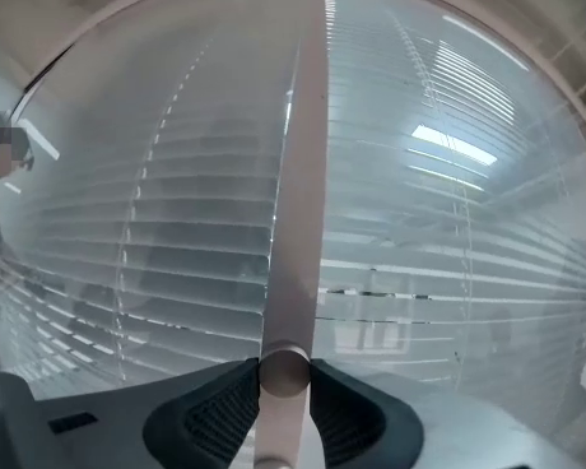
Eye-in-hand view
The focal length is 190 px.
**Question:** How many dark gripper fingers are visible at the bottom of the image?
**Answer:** Two fingers.

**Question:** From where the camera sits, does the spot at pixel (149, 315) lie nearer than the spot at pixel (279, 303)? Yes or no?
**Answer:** no

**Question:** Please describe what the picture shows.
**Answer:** The picture shows a wide-angle view of pale horizontal blinds, with a pinkish-grey vertical bar running down the middle and a dark gripper closed around a rounded piece at the bottom.

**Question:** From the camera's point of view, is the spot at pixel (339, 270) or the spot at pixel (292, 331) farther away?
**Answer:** The spot at pixel (339, 270), it's more distant.

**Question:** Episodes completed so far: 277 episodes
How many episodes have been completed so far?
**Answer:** 277 episodes.

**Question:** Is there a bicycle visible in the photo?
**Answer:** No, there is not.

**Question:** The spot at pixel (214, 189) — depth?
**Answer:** The depth is 154 millimeters.

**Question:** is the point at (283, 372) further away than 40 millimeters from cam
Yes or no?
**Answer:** yes

